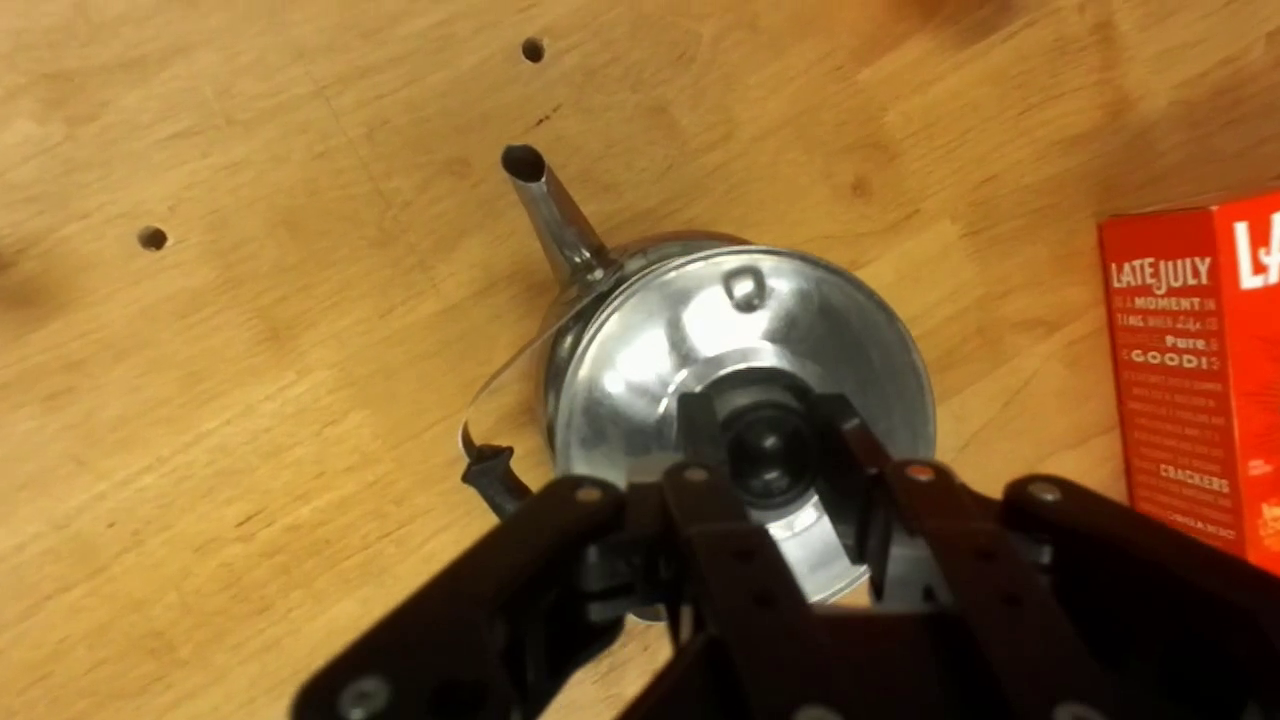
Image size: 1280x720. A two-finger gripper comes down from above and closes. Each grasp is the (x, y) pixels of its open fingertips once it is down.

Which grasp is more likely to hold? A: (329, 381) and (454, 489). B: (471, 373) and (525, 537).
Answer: B

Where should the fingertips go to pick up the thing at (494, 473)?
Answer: [[434, 461], [545, 450]]

